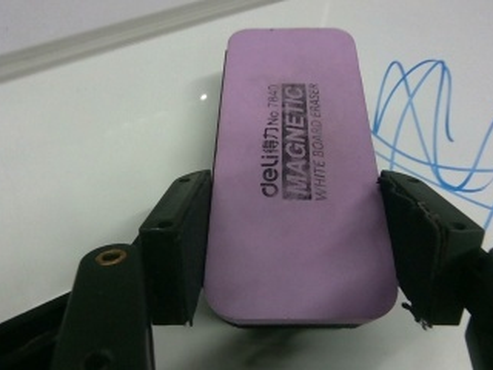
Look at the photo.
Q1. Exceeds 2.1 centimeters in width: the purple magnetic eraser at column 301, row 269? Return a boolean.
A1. True

